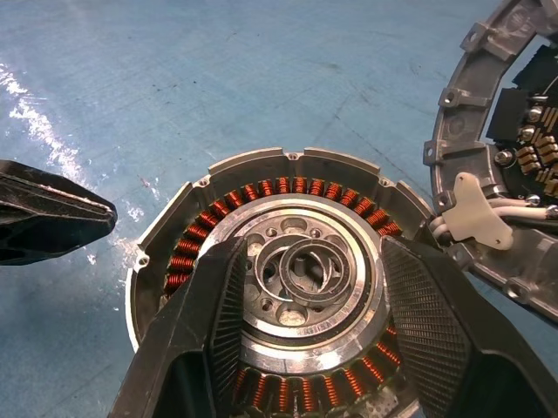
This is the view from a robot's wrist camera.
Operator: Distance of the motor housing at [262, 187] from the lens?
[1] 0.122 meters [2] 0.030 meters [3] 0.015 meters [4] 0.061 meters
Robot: [1]
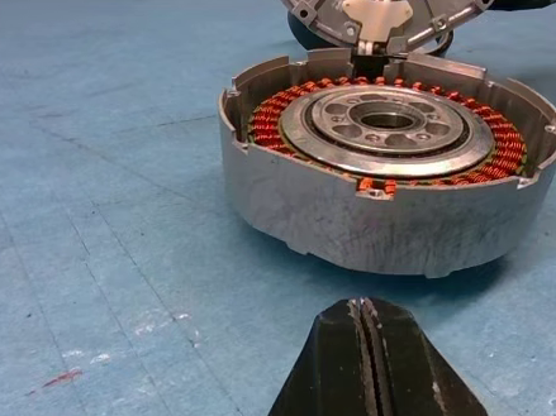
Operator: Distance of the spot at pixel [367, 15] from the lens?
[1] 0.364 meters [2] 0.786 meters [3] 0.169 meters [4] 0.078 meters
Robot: [3]
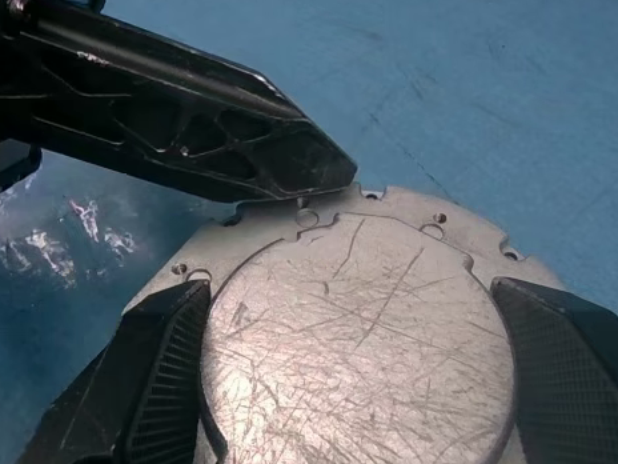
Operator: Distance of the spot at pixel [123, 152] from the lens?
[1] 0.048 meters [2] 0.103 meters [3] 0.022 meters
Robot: [2]
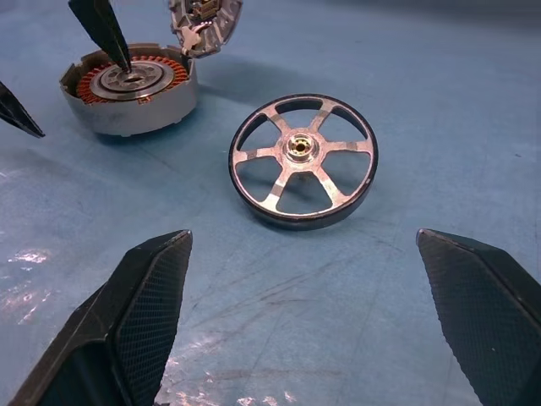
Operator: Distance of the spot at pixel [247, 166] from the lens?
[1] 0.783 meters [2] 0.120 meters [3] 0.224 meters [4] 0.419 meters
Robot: [3]
